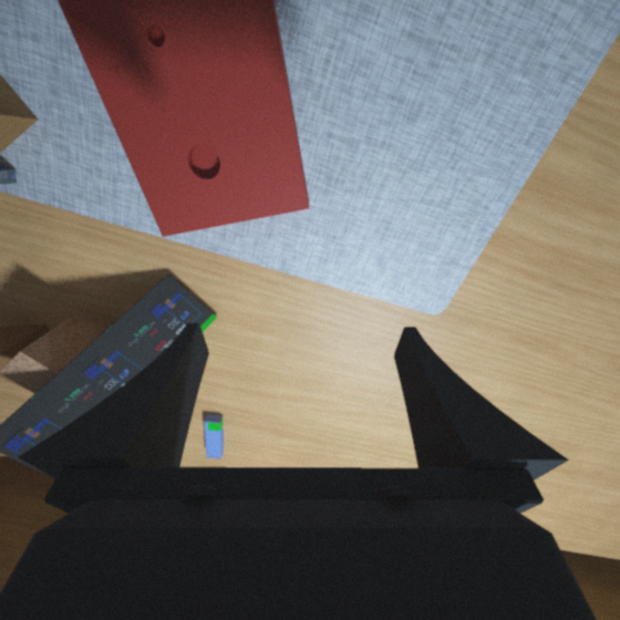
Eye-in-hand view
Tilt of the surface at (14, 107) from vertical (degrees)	0
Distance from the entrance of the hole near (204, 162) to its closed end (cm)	0.7
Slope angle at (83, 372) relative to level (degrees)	36
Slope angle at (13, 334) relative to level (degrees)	90
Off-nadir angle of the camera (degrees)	30
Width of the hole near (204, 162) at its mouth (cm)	1.8
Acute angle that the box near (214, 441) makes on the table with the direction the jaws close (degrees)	83
